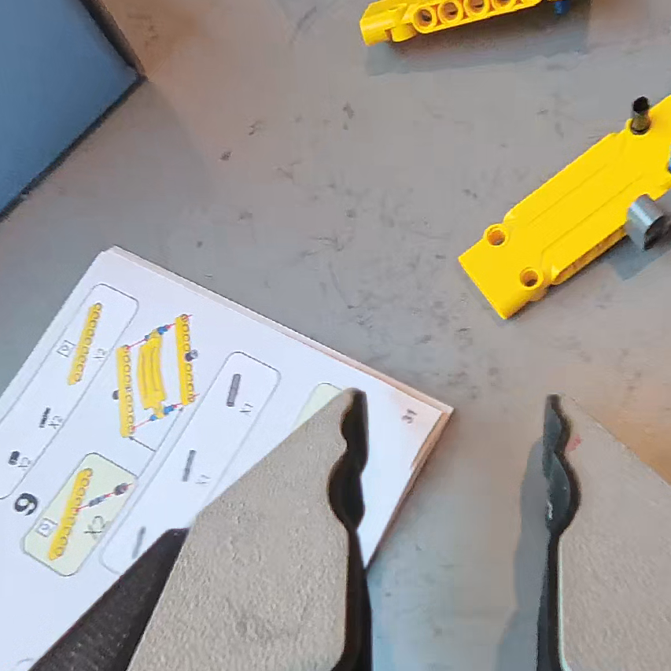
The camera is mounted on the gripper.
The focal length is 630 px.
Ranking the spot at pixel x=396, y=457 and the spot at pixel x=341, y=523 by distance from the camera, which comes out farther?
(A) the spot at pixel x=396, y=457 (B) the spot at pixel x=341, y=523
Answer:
A
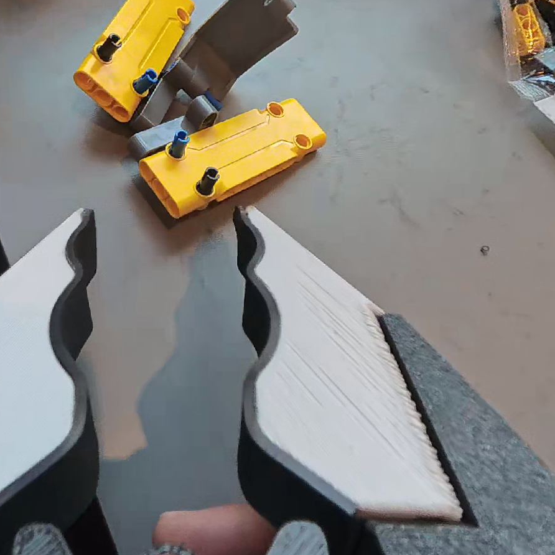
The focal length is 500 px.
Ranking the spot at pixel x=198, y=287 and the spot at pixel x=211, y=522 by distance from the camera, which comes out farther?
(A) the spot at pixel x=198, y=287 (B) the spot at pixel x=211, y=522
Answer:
A
